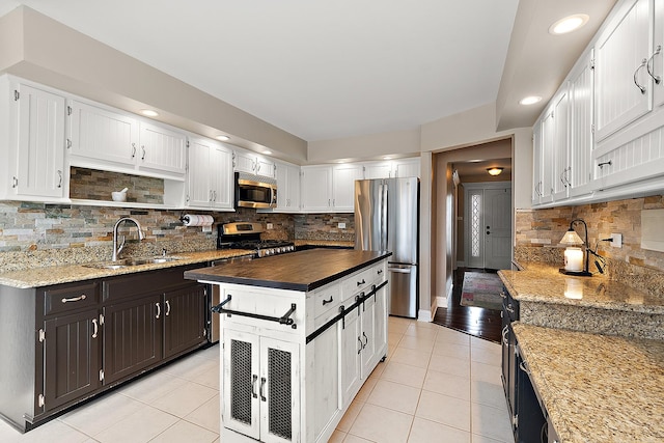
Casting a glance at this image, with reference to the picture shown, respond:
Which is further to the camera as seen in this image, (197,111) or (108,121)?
(197,111)

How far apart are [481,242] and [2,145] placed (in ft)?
29.1

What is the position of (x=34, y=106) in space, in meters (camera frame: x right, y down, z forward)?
(-2.06, -0.80, 2.15)

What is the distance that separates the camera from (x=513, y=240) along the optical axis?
3.29 meters

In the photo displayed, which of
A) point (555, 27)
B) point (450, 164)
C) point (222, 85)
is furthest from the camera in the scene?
point (450, 164)

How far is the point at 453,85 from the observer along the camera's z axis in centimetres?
297

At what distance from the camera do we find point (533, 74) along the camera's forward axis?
200 centimetres

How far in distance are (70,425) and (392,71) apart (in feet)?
11.5

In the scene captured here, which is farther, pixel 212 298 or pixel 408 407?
pixel 212 298

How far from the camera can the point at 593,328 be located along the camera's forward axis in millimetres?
1438

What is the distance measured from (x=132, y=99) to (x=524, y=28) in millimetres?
2753

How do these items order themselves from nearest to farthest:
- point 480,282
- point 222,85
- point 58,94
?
1. point 58,94
2. point 222,85
3. point 480,282

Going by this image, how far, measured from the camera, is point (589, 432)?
0.73m

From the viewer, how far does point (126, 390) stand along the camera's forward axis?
7.96ft

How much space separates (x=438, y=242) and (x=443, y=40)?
3120 millimetres

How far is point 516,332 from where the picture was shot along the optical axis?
4.87ft

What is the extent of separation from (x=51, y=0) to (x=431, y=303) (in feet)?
15.0

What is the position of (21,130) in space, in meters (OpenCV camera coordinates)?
(-2.08, -0.61, 2.07)

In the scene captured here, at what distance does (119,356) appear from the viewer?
93.0 inches

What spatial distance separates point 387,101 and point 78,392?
3.65m

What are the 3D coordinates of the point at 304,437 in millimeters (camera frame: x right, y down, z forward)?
(-138, 1082, 1555)

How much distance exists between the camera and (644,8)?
1078mm

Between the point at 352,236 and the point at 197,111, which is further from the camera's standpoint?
the point at 352,236
